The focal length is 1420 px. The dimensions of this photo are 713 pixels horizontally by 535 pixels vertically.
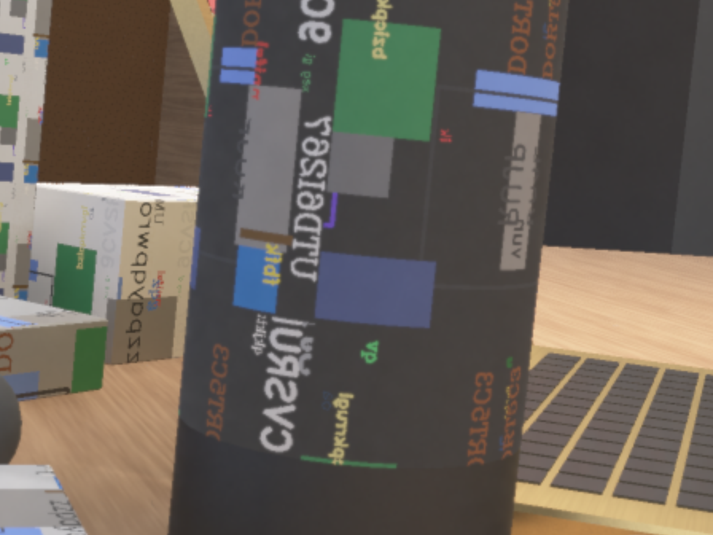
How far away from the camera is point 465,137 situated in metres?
0.319

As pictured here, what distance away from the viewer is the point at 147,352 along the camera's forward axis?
641 millimetres

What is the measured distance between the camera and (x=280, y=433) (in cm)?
32.6

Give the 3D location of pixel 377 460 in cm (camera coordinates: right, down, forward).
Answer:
(0.5, 4.4, 32.3)

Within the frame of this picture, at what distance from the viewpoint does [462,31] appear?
0.316m

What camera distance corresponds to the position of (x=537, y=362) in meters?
0.670

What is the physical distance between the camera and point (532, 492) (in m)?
0.426

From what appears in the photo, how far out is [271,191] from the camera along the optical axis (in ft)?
1.062

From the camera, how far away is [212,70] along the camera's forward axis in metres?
0.344

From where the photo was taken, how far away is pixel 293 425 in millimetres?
324
